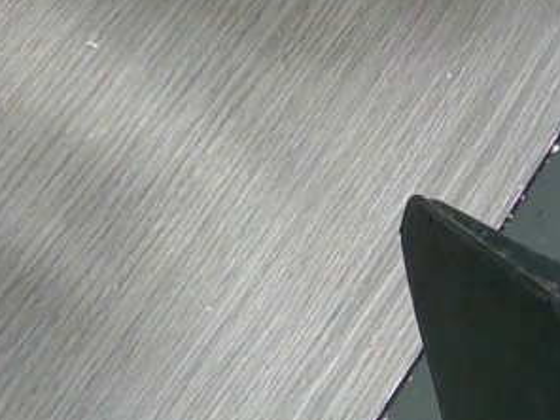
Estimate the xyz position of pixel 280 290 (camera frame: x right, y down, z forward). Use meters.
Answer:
(0.000, 0.029, 0.282)

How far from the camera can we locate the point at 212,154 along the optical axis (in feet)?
0.875

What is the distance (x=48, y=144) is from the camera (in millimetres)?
243

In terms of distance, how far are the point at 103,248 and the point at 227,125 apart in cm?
6.2

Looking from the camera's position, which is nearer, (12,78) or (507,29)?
(12,78)

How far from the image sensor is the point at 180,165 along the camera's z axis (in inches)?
10.33

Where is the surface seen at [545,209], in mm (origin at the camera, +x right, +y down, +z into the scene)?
(111, -1, 327)

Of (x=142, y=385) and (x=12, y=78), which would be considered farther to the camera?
(x=142, y=385)

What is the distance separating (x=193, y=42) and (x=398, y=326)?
0.446 ft

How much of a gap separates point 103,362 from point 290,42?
0.436 feet

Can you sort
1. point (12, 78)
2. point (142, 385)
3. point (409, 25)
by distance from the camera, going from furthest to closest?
point (409, 25) > point (142, 385) > point (12, 78)

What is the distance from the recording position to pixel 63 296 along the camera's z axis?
250mm

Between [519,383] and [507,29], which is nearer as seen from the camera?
[519,383]

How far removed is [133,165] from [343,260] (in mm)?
89

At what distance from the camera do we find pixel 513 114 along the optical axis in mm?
318

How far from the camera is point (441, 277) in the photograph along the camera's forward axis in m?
0.133

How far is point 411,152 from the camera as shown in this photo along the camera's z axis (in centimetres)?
30.0

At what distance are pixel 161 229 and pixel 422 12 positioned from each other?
0.136 m

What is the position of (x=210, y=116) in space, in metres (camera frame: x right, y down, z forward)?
(-0.025, -0.034, 0.265)

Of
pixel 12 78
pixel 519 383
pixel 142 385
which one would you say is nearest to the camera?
pixel 519 383

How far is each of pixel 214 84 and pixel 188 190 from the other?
0.129 ft

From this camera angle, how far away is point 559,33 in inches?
12.77

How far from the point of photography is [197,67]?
262 millimetres
